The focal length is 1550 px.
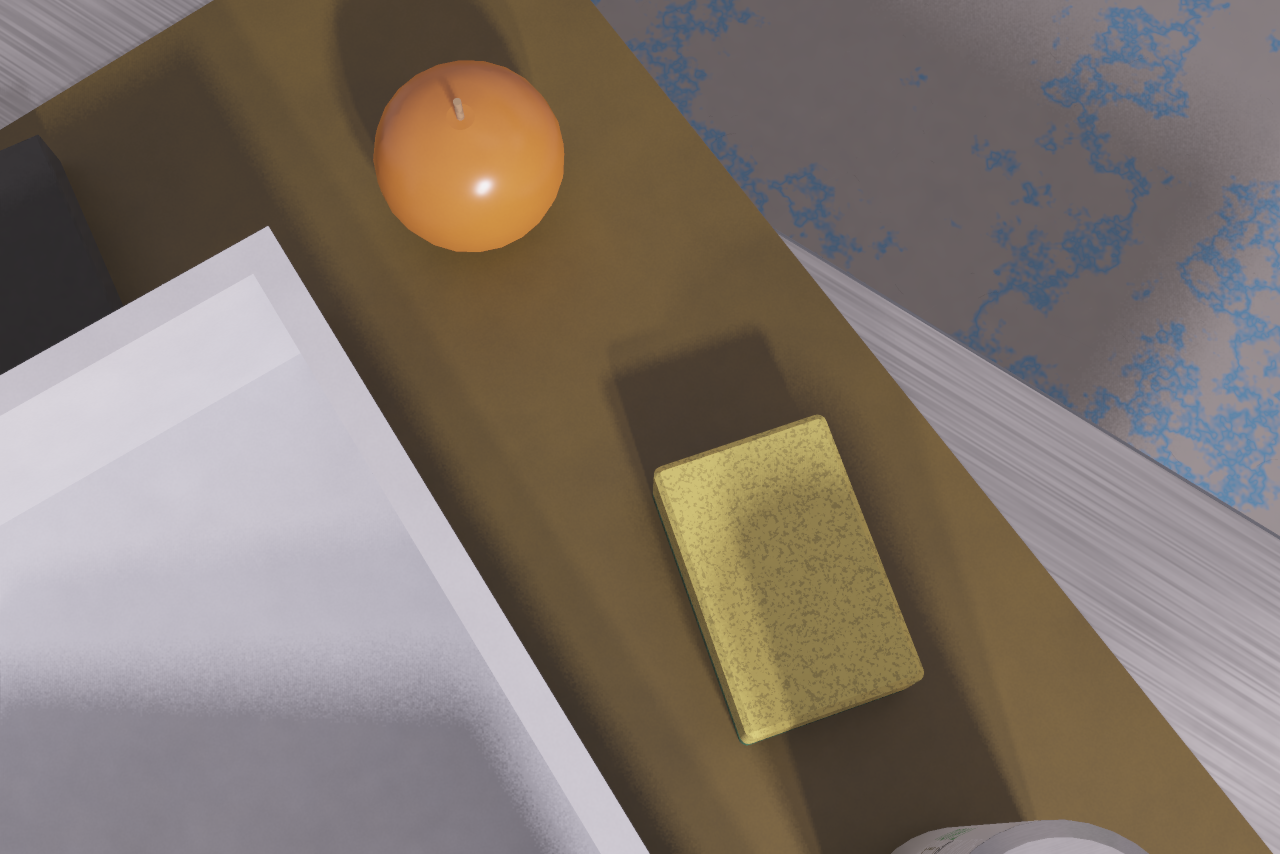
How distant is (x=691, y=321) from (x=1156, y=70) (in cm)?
90.7

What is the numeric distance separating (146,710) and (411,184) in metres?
0.185

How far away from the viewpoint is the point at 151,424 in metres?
0.499

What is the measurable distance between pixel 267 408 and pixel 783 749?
20.1 cm

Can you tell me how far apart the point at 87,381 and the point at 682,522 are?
18.0cm

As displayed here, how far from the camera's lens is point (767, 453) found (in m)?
0.478

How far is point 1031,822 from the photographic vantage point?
14.47 inches

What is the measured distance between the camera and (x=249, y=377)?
20.10 inches

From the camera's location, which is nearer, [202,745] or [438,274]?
[202,745]

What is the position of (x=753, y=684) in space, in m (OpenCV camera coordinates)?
(0.034, 0.076, 0.460)

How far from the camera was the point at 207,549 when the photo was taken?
49.9cm

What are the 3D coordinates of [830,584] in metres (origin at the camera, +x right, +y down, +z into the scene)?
(0.058, 0.048, 0.468)

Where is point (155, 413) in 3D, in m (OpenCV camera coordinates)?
(-0.154, -0.004, 0.493)

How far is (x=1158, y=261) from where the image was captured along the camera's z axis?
124.4cm

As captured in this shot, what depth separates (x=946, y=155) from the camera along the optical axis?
1267mm

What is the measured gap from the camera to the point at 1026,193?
4.130ft

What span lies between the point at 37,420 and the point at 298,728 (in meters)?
0.123

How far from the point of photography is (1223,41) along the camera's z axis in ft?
4.254

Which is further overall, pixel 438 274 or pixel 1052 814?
pixel 438 274

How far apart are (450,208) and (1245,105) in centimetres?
99.3

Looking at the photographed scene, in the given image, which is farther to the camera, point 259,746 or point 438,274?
point 438,274
